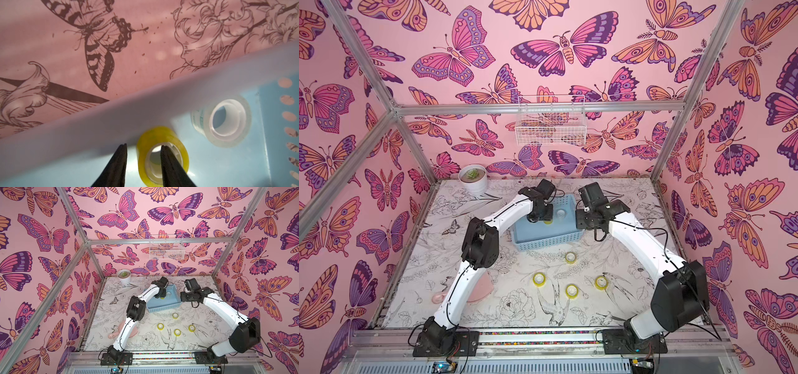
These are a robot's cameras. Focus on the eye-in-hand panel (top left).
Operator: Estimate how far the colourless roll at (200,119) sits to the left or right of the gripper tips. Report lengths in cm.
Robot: Right: 4.9 cm.
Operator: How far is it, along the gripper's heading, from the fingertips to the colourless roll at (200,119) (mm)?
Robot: 10 mm.
